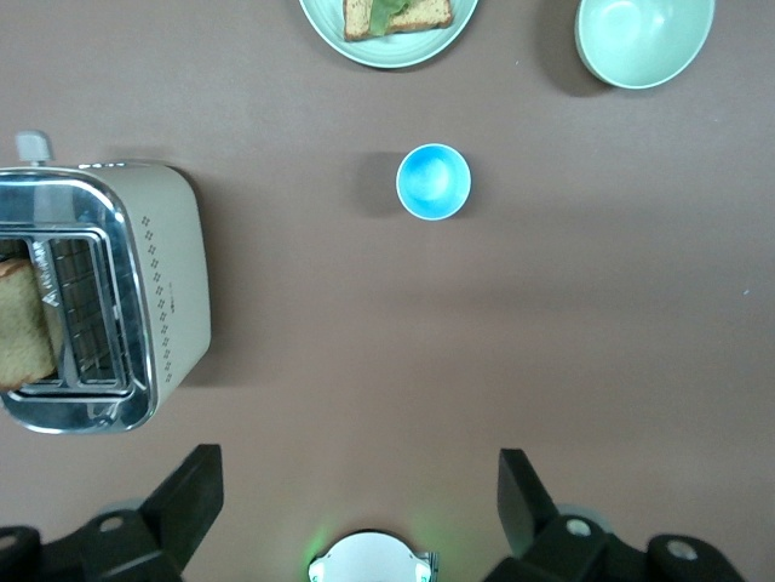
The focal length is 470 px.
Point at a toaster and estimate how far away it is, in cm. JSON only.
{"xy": [109, 233], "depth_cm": 39.6}
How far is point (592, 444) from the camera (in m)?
0.679
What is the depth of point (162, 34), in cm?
51.0
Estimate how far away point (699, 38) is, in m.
0.482
